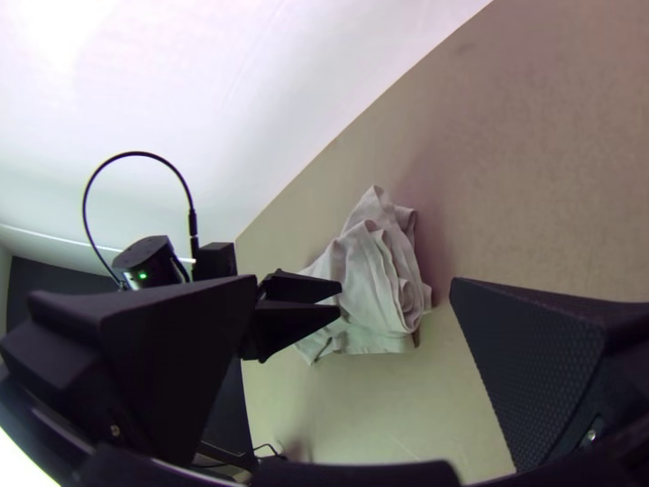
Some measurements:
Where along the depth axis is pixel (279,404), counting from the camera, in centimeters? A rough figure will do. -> Seen from the camera, pixel (279,404) lies at a depth of 66 centimeters.
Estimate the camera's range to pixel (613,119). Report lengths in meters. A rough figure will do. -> Pixel (613,119) sits 0.16 meters from the camera.
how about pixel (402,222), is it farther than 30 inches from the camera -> No.
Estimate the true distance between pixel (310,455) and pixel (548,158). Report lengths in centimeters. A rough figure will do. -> In the real scene, pixel (310,455) and pixel (548,158) are separated by 66 centimeters, point to point.
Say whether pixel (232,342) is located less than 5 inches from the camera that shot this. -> Yes.
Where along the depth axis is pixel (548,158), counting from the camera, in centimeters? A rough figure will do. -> The depth of pixel (548,158) is 23 centimeters.
